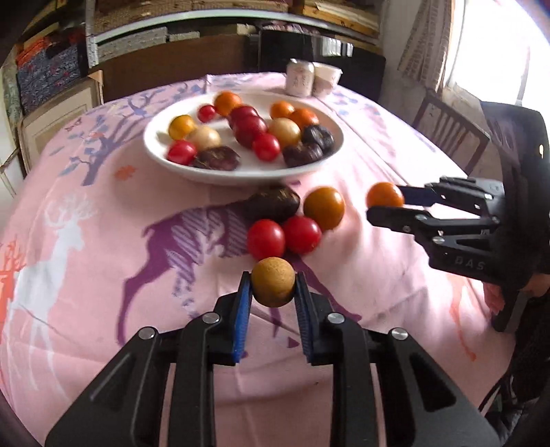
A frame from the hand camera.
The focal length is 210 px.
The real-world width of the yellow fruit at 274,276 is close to 2.3 cm.
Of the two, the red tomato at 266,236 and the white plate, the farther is the white plate.
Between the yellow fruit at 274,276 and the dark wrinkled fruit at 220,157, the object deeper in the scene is the dark wrinkled fruit.
